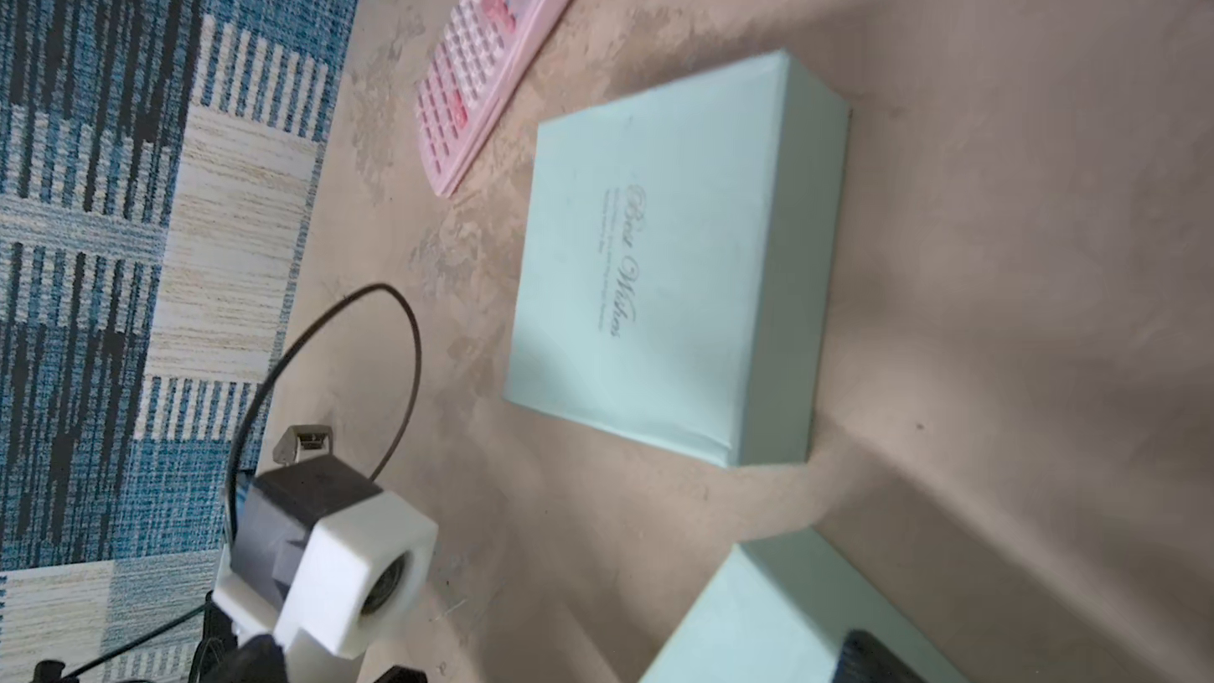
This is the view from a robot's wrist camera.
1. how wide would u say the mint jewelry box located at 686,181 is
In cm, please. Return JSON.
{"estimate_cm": 9.5}
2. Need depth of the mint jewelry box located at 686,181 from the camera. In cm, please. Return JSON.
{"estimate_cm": 14.7}
